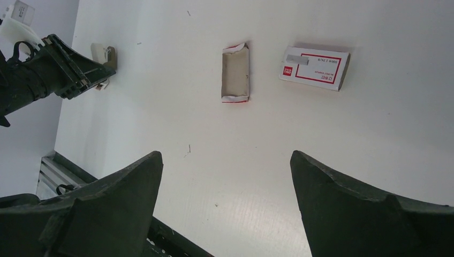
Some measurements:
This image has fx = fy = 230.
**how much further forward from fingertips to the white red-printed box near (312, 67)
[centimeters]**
12.5 centimeters

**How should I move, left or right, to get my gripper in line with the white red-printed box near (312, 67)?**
right

